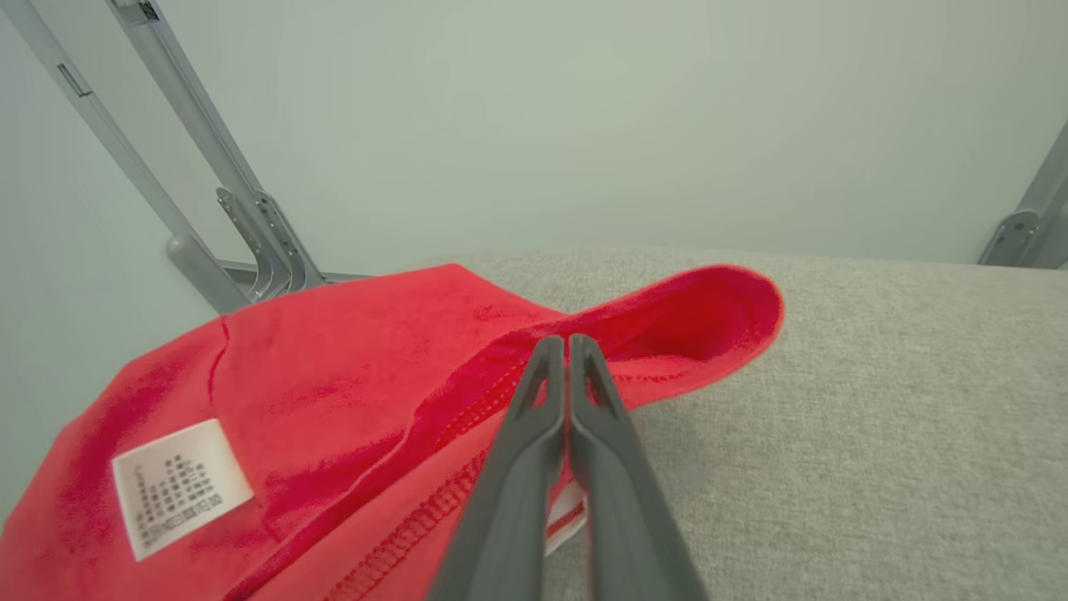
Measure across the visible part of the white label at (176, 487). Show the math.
Physical size ~ 3.0 cm
Edge pixels: (154, 441), (196, 529)
Apparent size = sqrt((196 - 154)**2 + (529 - 441)**2) = 98 px
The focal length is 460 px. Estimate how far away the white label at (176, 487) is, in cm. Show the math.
Distance from the camera = focal length * physical size / apparent size = 460 * 3.0 / 98 = 14.1 cm
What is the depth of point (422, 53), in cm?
50.2
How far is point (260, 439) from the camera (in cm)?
14.6
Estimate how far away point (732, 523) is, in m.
0.154
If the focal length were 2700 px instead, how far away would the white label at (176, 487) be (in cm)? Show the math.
Distance from the camera = focal length * physical size / apparent size = 2700 * 3.0 / 98 = 82.7 cm
